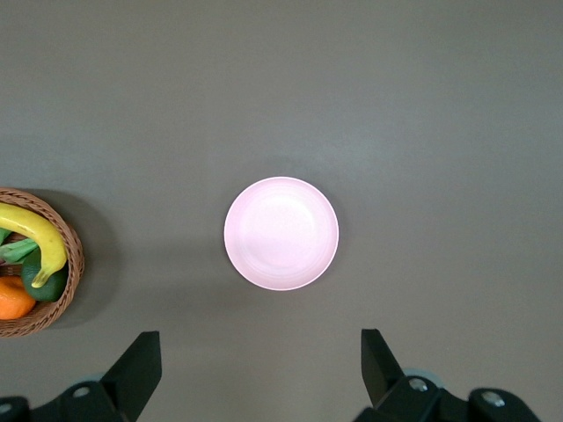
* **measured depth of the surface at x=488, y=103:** 596 millimeters
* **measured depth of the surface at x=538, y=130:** 599 millimeters
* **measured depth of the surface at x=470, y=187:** 605 millimeters
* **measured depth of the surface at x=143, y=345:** 135 millimeters
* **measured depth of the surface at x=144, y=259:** 611 millimeters
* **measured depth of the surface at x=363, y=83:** 593 millimeters
